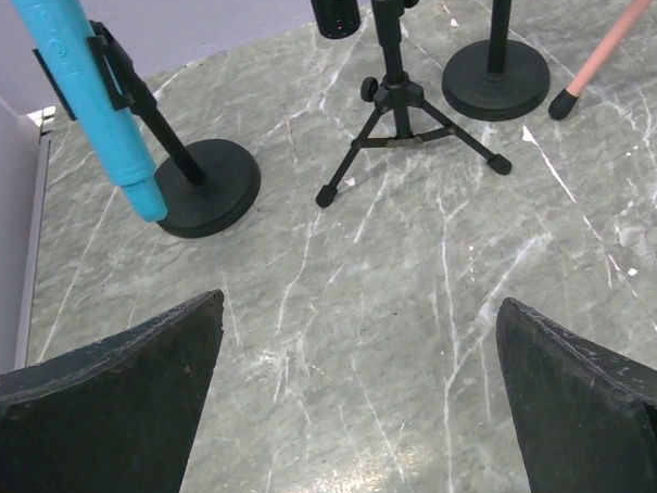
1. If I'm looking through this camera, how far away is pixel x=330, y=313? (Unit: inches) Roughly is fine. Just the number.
16
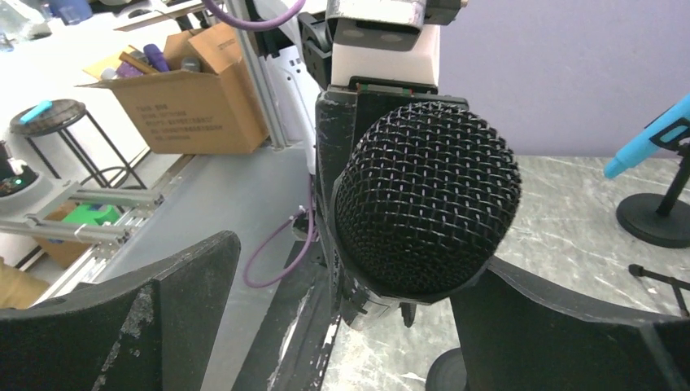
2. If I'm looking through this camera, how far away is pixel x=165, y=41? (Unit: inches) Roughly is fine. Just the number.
45
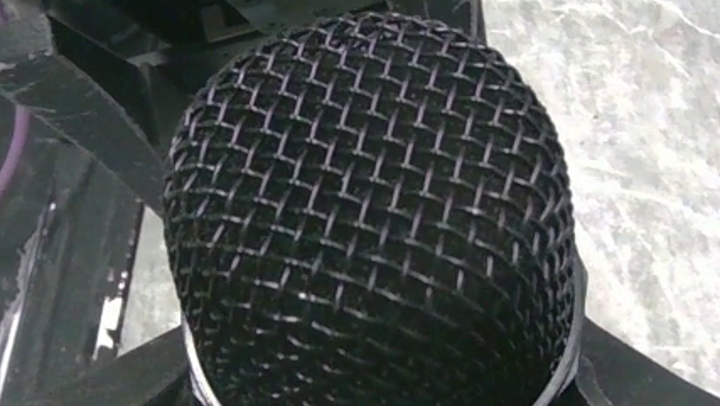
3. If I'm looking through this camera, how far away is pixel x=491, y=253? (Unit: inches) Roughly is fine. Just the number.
3
